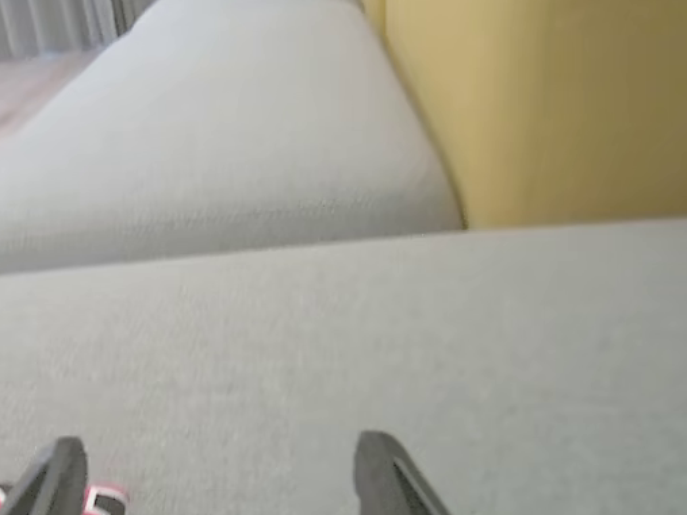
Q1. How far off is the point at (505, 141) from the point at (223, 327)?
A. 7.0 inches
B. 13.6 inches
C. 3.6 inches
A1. B.

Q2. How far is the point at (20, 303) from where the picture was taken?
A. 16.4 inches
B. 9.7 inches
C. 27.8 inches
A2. A.

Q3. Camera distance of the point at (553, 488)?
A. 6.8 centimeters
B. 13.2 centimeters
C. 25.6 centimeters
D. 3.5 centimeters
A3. C.

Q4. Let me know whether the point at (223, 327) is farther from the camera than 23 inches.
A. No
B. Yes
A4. A.

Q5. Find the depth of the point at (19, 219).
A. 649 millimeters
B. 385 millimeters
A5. A.

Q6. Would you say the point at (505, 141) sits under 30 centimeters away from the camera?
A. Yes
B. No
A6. B.

